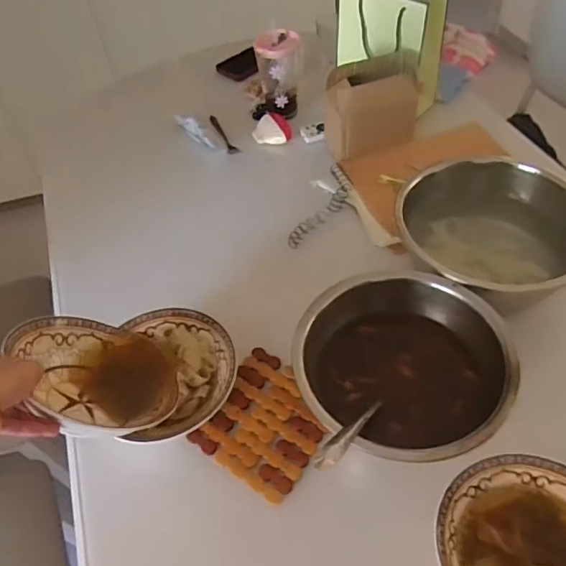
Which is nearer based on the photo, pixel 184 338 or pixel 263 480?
pixel 263 480

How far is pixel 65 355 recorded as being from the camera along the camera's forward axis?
59.4cm

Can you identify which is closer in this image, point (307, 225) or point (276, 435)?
point (276, 435)

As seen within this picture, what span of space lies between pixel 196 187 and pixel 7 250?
149.5cm

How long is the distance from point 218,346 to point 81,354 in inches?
6.40

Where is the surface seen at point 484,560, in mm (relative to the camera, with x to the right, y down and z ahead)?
(190, 261, 488)

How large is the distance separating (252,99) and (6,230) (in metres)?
1.545

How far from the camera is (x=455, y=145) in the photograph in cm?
92.6

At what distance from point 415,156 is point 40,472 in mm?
865

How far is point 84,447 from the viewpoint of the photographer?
60.1cm

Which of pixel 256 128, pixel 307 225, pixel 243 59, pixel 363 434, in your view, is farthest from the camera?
pixel 243 59

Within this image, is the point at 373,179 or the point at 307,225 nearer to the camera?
the point at 307,225

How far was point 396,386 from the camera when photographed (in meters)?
0.601

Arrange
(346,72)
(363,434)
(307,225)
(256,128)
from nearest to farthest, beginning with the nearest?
(363,434), (307,225), (346,72), (256,128)

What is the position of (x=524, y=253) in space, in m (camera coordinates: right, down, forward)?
(0.342, -0.042, 0.734)

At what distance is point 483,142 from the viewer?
91.8 cm

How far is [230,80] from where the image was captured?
115.0 centimetres

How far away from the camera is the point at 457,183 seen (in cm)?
74.1

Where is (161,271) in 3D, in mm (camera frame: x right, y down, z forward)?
(-236, -22, 1011)

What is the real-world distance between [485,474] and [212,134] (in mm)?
747

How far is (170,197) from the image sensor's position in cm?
101.1

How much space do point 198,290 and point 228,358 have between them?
39.9 cm

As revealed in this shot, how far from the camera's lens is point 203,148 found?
987mm
